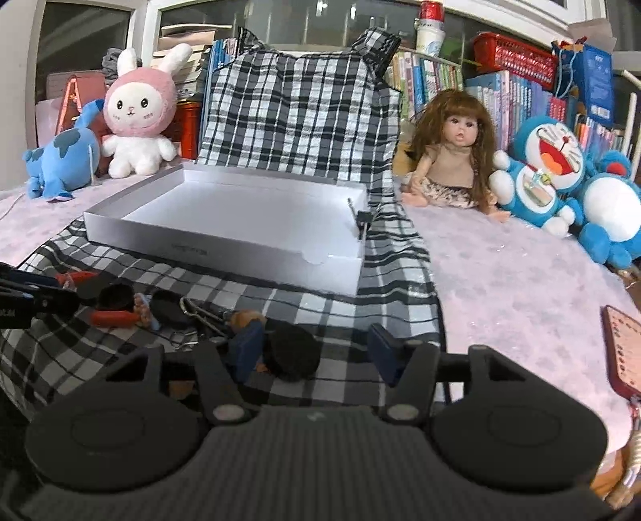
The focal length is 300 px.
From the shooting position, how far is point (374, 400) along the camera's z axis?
15.2 cm

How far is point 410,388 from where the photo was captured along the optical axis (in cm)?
6.5

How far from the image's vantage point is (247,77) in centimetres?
52.5

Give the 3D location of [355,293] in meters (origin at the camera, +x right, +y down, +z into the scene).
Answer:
(0.031, 0.030, 0.237)

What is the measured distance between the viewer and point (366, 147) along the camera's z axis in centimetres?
52.8

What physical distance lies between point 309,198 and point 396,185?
0.227m

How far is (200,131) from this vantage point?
603 mm

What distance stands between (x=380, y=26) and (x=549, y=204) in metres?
0.677

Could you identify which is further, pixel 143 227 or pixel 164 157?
pixel 164 157

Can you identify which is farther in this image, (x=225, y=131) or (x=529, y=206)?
(x=225, y=131)

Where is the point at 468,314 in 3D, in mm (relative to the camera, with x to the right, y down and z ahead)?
(131, 51, 232)

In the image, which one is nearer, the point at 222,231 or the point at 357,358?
the point at 357,358

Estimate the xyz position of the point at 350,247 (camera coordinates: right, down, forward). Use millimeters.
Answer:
(33, -8, 302)

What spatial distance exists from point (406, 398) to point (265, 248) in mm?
184

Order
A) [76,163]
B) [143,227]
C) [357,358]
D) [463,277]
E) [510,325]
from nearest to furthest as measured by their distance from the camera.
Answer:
[357,358]
[510,325]
[143,227]
[463,277]
[76,163]

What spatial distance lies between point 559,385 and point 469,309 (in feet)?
0.360

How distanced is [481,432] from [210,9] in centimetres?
111.6

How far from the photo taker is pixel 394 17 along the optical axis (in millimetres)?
650

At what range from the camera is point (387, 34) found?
0.449 m

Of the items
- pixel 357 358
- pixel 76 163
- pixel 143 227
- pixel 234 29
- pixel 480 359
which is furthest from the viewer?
pixel 234 29

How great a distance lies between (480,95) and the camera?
0.501 meters

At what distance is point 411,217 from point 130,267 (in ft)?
1.219

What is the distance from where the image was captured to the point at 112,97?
1.388 feet
